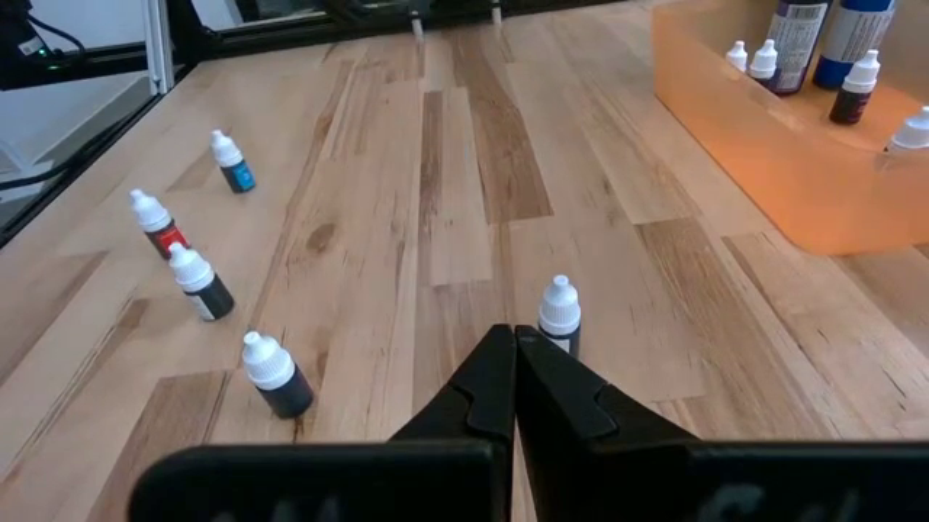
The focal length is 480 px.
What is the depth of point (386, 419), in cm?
20.9
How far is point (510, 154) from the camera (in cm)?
36.6
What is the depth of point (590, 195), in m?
0.314
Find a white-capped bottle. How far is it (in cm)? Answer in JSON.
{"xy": [559, 309], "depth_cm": 19.5}
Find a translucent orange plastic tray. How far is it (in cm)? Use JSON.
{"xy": [839, 190], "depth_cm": 22.4}
